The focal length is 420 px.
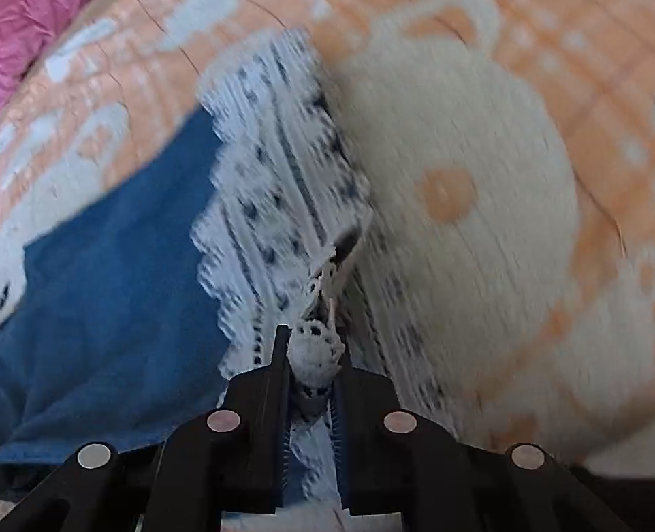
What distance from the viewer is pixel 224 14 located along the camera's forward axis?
0.31 m

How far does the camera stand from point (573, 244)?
0.434 feet

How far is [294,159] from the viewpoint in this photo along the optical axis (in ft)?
0.58

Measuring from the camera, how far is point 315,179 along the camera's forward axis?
16.9 cm

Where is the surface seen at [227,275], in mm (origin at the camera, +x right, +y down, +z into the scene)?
(-44, 4, 180)

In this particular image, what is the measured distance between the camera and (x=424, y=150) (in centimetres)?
17.3

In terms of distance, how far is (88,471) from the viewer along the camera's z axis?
0.06m

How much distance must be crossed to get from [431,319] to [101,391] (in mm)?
179

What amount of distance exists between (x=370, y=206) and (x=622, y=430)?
0.13m

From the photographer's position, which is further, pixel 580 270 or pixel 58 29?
pixel 58 29

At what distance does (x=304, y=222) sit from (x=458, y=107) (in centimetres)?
8.7

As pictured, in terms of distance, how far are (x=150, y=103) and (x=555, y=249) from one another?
318mm

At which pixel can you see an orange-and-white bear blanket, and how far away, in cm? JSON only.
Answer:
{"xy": [621, 74], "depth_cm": 13.4}

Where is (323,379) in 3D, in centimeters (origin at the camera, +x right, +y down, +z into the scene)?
(-0.1, 3.0, 10.8)

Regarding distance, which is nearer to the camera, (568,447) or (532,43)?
(568,447)

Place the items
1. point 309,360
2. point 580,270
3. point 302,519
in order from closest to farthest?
point 309,360 < point 580,270 < point 302,519

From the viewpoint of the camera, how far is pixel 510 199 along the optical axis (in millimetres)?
148

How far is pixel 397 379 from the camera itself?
0.15 meters
